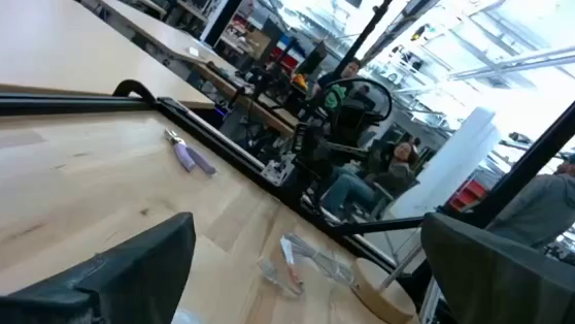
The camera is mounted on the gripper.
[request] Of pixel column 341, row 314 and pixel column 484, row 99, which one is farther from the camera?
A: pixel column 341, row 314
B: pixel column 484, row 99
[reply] B
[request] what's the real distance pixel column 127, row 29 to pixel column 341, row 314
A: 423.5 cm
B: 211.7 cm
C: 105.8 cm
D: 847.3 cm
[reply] B
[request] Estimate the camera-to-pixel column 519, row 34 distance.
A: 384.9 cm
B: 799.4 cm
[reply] A
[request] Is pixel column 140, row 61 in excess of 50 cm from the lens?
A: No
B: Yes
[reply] B
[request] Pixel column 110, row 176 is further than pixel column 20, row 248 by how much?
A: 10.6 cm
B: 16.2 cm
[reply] B
